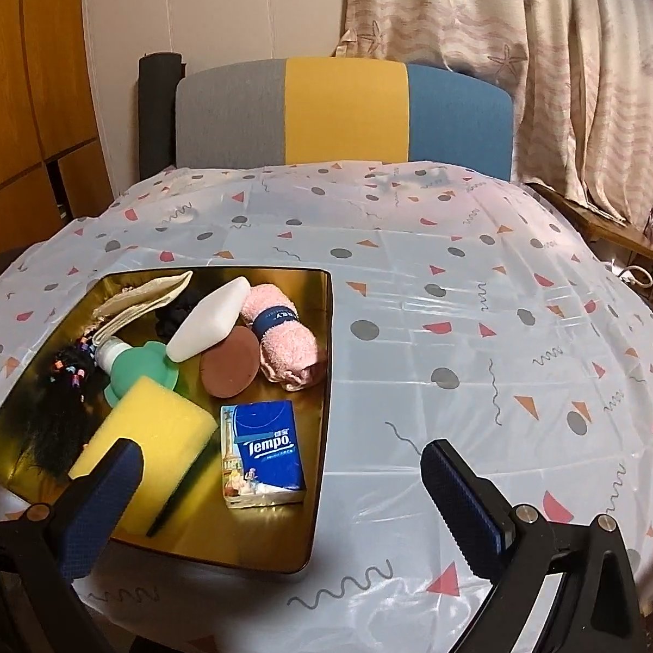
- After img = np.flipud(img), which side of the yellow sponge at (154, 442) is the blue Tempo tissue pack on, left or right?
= right
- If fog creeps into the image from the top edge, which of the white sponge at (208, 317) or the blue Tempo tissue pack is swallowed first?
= the white sponge
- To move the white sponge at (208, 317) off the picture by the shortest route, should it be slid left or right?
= left
